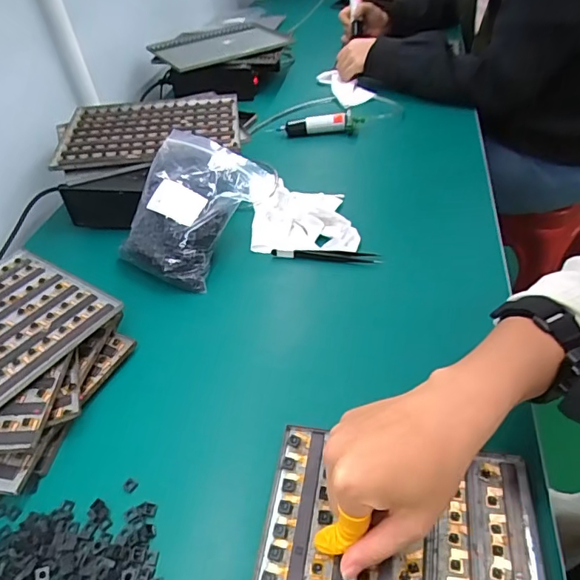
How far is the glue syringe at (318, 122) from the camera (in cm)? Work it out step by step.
Opposite edges: (282, 126), (363, 122)
True size ≈ 13.1 cm
Size in pixels = √((363 - 282)² + (126 - 122)²) = 81 px
Focal length ≈ 470 px
Distance from the camera = focal length · true size / size in pixels = 470 · 13.1 / 81 = 76.0 cm
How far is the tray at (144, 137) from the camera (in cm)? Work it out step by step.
Opposite edges: (58, 140), (238, 121)
True size ≈ 26.3 cm
Size in pixels = √((238 - 58)² + (140 - 121)²) = 181 px
Distance from the camera = focal length · true size / size in pixels = 470 · 26.3 / 181 = 68.3 cm
